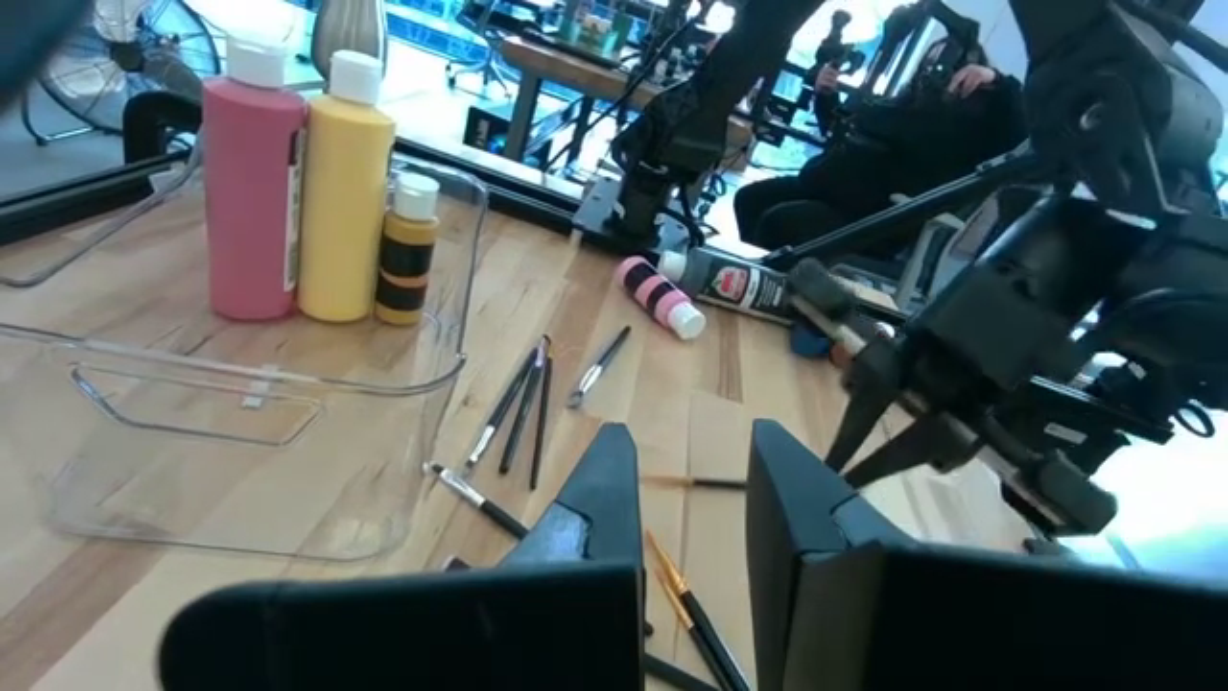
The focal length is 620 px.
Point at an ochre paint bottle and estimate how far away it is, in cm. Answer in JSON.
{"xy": [411, 223], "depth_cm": 40.0}
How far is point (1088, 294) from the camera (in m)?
0.30
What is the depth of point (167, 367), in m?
0.20
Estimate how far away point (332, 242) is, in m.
0.38
